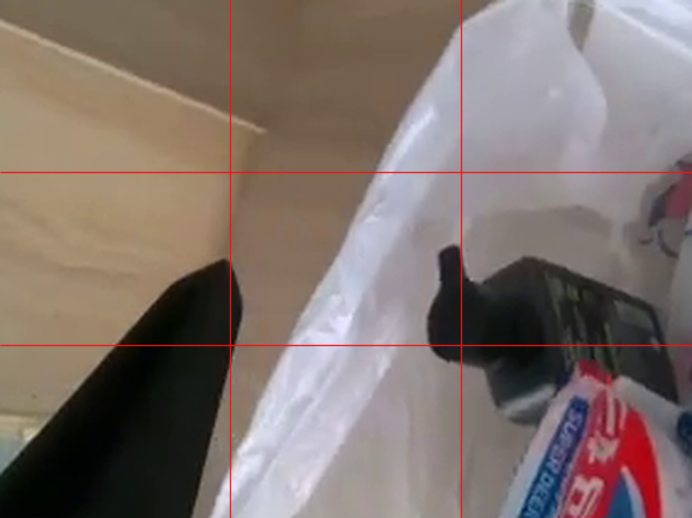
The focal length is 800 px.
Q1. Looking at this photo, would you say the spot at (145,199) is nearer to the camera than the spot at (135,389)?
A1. No.

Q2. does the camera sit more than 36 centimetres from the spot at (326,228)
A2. Yes.

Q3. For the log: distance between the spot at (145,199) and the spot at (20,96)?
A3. 11.1 centimetres.

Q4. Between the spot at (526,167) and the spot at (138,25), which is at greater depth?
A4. The spot at (138,25).

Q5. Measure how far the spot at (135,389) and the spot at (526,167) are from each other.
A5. 26.7 centimetres.

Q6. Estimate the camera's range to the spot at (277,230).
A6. 63.4 centimetres.

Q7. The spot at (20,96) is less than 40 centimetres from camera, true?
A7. No.

